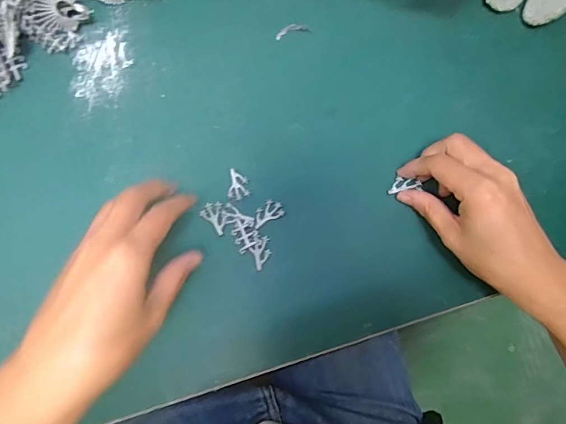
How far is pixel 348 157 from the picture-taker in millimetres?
343

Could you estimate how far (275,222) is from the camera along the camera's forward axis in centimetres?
33.1

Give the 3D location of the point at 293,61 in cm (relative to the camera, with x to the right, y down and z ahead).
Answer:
(0.9, -12.8, 35.8)

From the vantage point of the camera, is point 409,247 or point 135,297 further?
point 409,247

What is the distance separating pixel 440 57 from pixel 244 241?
0.233 metres

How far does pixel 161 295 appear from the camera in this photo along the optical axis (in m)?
0.248

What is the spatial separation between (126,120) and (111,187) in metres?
0.058

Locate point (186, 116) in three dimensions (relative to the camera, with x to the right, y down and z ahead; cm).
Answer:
(-8.1, -7.9, 34.7)

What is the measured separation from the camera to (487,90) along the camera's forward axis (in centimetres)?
36.4

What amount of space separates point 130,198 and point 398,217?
0.661 feet

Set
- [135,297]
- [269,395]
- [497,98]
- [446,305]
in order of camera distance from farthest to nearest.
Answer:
[269,395] → [497,98] → [446,305] → [135,297]

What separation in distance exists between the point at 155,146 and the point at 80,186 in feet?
0.223

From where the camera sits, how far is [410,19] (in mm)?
369

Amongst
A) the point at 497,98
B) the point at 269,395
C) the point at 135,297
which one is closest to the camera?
the point at 135,297

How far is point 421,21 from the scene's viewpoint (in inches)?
14.60

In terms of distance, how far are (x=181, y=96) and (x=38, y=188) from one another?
13.8cm

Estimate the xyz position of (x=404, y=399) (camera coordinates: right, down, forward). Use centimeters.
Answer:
(12.8, 19.9, 45.0)

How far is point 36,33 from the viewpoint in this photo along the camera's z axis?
13.54 inches

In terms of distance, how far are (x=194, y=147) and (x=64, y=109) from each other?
113 mm

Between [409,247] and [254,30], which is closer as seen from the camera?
[409,247]

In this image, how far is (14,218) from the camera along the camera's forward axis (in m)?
0.328

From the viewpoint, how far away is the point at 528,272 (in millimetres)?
279

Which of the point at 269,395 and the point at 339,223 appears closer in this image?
the point at 339,223
